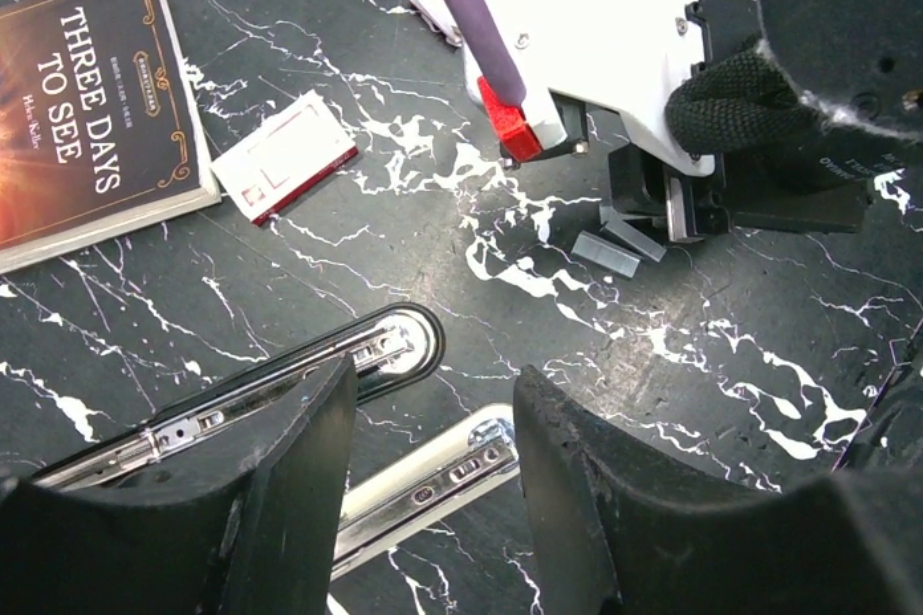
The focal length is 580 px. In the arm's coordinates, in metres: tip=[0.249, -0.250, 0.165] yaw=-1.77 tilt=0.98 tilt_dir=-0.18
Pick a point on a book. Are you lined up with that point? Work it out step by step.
Book: pixel (49, 157)
Where the gripper would land if lowered straight down: (442, 367)
Offset right in the image ≈ -0.211 m
Offset up in the image ≈ 0.110 m
Image right, in the arm's axes = (cos(yaw), sin(yaw)) = (cos(-1.77), sin(-1.77)) = (-0.198, -0.980)
Image up, in the arm's axes = (-sin(yaw), cos(yaw)) = (0.980, -0.198)
Move = offset right × image right + offset up × image up = -0.211 × (-0.198, -0.980) + 0.110 × (0.980, -0.198) = (0.150, 0.185) m
Target = tip + move = (0.249, -0.250) + (0.150, 0.185) = (0.399, -0.065) m
Length of the move = √(0.150² + 0.185²) = 0.238 m
Lined up (within 0.02 m)? 0.238 ≥ 0.02, so no
